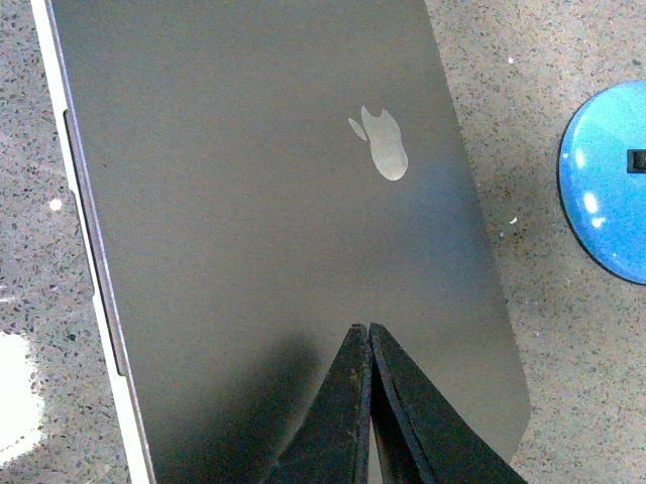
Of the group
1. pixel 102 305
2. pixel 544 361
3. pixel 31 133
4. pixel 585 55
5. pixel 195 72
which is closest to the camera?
pixel 102 305

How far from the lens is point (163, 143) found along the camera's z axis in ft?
0.290

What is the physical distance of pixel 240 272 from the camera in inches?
3.76

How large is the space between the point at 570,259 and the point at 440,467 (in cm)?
24.7

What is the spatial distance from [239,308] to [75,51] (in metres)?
0.063

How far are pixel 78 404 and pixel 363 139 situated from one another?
0.180 metres

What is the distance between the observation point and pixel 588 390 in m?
0.249

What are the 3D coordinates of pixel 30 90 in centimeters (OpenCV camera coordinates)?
(-14.7, -7.9, 20.0)

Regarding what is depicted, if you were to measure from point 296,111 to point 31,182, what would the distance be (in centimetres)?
15.6

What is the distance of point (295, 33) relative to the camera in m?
0.125

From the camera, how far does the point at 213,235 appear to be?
0.304 feet

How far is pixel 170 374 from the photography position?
0.080 metres

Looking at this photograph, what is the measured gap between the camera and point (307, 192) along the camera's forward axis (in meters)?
0.116

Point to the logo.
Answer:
[382, 146]

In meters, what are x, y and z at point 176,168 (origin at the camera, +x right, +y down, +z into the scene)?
(-0.033, -0.017, 0.089)

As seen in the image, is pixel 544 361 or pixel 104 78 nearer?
pixel 104 78

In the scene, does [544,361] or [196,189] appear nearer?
[196,189]

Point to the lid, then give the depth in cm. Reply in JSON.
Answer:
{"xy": [252, 201], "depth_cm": 10.2}

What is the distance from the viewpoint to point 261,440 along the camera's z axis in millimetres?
91
